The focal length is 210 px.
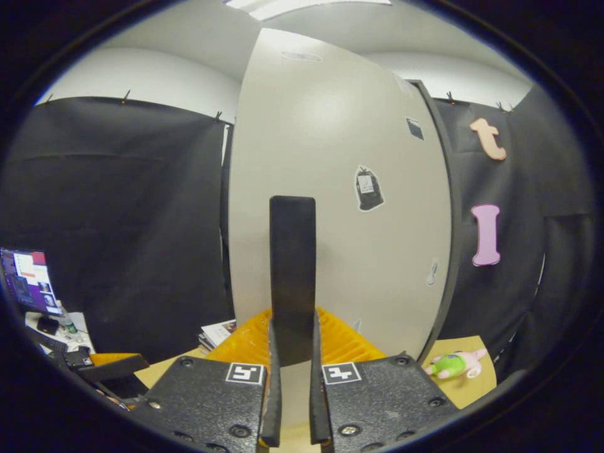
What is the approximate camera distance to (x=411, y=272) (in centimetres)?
13.8

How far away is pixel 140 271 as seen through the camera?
0.373 meters

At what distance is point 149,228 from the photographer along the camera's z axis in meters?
0.401

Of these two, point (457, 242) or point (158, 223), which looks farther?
point (158, 223)

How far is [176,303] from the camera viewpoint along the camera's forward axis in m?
0.446

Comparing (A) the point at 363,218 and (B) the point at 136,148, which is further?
(B) the point at 136,148

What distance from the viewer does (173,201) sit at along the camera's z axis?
17.71 inches

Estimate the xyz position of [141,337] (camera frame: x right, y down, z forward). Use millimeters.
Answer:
(-418, 331, 324)

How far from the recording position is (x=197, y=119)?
1.476ft

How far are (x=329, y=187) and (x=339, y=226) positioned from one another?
0.110ft

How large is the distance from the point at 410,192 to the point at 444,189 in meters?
0.034

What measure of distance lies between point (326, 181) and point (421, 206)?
7.8cm

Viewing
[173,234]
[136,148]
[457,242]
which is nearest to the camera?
[457,242]

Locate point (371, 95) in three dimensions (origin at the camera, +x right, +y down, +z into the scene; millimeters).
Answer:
(67, -140, 144)

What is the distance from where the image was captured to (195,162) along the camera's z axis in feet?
1.566

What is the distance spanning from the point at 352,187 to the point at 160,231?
491mm

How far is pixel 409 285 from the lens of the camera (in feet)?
0.452

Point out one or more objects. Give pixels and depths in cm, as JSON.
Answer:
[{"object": "vertical black door handle", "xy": [292, 270], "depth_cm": 11.4}]
